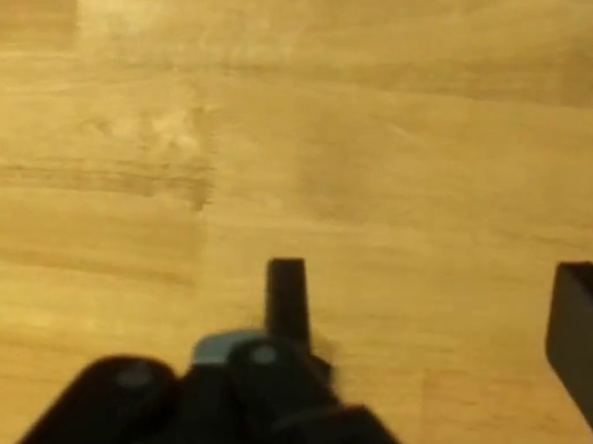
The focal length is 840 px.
- the surface at x=449, y=268 vs the surface at x=96, y=413 farther: surface at x=449, y=268
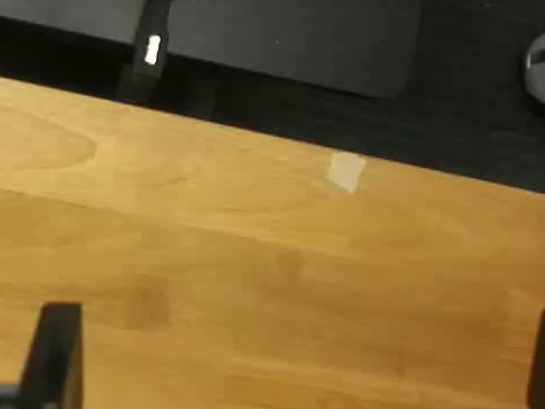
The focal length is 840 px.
- the surface at x=474, y=21 vs the surface at x=540, y=307 farther: surface at x=474, y=21
